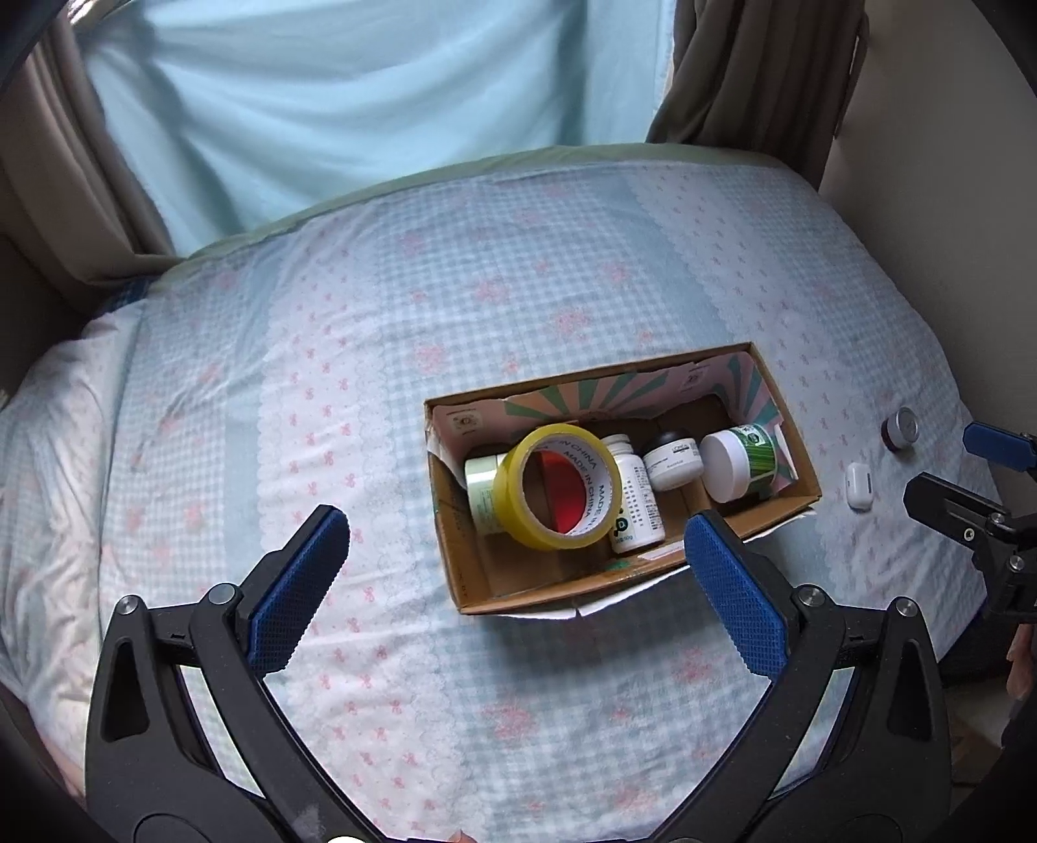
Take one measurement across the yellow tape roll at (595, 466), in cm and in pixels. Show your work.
True size ≈ 9.4 cm
Edges: (557, 424), (557, 548)
Size in pixels = 548 − 424 = 124 px
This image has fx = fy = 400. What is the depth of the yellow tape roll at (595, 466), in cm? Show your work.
Depth = focal length × true size / size in pixels = 400 × 9.4 / 124 = 30.3 cm
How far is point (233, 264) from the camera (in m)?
0.560
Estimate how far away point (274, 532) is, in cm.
35.3
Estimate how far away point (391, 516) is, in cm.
36.8
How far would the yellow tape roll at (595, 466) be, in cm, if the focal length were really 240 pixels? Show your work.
Depth = focal length × true size / size in pixels = 240 × 9.4 / 124 = 18.2 cm
